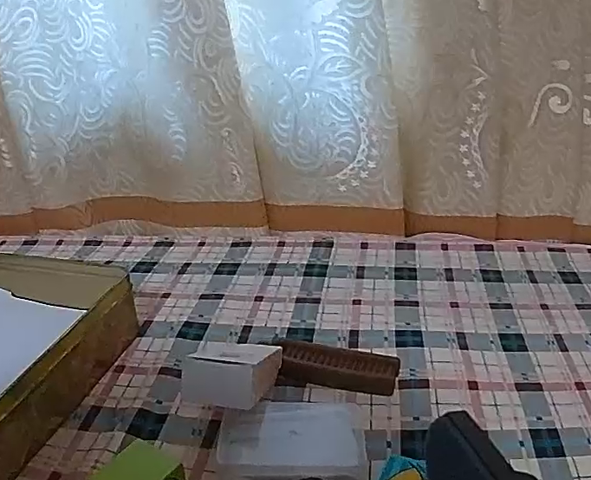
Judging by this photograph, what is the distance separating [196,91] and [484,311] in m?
0.338

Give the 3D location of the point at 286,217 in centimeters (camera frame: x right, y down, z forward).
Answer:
(-1.0, -2.4, 57.3)

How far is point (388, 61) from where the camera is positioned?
1.587 ft

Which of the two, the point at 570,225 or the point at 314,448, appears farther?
the point at 570,225

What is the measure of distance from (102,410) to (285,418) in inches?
4.97

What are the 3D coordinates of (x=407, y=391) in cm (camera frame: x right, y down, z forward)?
(7.6, 9.7, 33.5)

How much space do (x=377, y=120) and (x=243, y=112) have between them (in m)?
0.133

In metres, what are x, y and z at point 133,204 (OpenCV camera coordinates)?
(-0.187, -0.041, 0.596)

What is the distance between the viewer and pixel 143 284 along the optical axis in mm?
480

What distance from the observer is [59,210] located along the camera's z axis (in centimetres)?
58.9

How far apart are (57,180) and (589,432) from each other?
579mm

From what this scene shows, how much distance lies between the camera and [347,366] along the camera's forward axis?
0.342m

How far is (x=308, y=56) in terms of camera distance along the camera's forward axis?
486 mm

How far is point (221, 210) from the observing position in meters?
0.575

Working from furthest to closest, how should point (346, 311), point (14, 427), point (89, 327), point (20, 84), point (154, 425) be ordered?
point (20, 84) → point (346, 311) → point (89, 327) → point (154, 425) → point (14, 427)

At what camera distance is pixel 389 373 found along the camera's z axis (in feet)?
1.098

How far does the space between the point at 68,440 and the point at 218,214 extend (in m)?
0.331

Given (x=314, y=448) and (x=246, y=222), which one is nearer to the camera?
(x=314, y=448)

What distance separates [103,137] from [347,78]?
0.922 ft

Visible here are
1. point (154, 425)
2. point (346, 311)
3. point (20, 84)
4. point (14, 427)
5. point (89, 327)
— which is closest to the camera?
point (14, 427)

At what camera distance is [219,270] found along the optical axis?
1.646 feet

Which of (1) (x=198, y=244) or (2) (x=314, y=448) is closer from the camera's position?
(2) (x=314, y=448)

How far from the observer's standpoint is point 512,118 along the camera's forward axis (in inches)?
19.31
